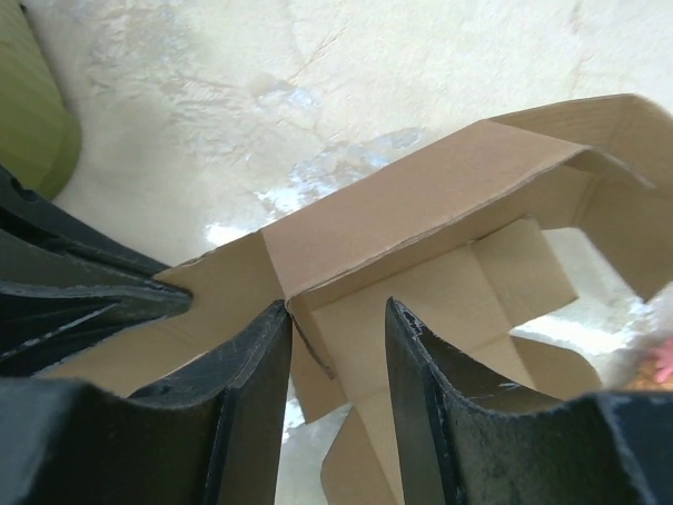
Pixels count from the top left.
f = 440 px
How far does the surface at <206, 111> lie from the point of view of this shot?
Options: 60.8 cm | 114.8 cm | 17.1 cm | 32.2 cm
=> 32.2 cm
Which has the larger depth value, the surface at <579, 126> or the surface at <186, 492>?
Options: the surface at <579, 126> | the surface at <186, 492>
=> the surface at <579, 126>
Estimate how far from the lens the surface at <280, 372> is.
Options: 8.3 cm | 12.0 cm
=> 12.0 cm
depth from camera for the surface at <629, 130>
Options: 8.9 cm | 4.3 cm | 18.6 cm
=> 18.6 cm
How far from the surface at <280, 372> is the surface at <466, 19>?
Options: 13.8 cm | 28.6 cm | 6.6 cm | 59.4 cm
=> 28.6 cm
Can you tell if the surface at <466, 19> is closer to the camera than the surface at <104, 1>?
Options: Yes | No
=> Yes
